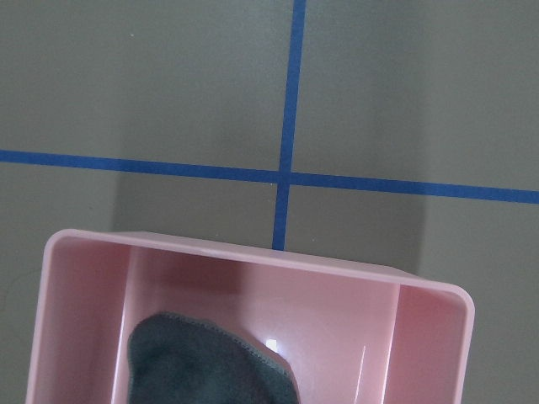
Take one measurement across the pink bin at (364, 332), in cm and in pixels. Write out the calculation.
True size ~ 24.8 cm
Edge pixels: (37, 316), (472, 316)
Size in the image = 472 - 37 = 435 px
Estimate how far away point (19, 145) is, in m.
0.333
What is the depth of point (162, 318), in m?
0.312
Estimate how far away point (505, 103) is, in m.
0.311
